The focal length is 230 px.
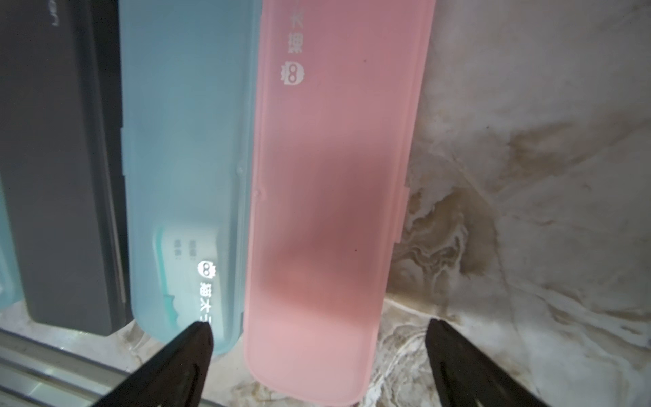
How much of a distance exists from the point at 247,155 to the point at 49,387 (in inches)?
10.67

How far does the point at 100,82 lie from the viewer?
119mm

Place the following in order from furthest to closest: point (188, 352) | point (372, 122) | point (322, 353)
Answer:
point (322, 353) → point (372, 122) → point (188, 352)

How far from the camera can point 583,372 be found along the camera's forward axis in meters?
0.12

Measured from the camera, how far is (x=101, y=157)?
122 mm

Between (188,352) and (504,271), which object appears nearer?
(188,352)

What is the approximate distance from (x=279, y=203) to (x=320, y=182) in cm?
2.4

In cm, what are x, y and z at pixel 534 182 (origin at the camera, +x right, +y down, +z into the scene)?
(10.3, -0.9, 10.9)

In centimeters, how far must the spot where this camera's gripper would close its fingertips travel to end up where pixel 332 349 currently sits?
3.9

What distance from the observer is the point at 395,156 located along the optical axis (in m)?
0.10

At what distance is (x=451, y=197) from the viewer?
11.7 centimetres

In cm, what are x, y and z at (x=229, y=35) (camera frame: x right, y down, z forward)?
(-4.3, -7.3, 10.7)

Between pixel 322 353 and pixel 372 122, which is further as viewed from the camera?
pixel 322 353

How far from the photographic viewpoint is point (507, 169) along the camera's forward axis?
0.361ft

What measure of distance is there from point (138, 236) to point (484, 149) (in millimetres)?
190

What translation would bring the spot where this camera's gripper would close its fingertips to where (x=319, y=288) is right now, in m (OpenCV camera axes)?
(-0.001, -0.008, 0.026)

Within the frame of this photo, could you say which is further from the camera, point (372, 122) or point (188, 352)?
point (372, 122)

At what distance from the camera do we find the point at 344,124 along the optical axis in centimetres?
10.6

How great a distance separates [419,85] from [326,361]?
5.58 inches

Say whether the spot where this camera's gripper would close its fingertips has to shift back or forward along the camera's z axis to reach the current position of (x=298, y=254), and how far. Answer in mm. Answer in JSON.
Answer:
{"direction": "forward", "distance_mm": 24}

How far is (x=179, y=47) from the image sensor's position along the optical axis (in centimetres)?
11.1

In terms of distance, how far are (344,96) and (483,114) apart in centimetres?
6.7

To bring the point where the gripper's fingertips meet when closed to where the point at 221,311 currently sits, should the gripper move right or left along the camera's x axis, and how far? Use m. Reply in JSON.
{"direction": "left", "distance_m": 0.058}

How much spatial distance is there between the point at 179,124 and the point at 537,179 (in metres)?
0.18

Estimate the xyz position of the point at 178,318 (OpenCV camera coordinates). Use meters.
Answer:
(-0.085, 0.064, 0.135)

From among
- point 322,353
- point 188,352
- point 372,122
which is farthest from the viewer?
point 322,353

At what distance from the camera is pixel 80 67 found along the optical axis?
0.370 feet
